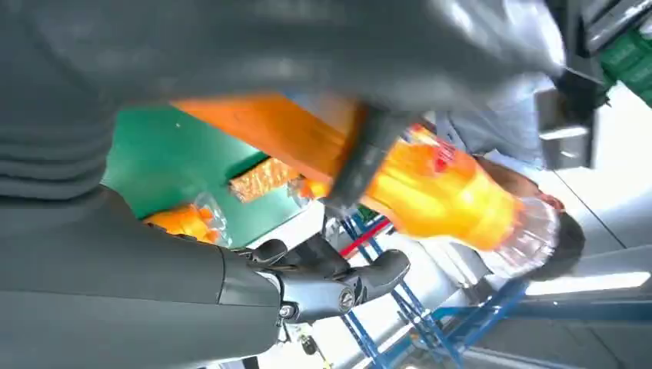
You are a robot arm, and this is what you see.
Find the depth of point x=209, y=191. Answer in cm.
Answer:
51.4 centimetres
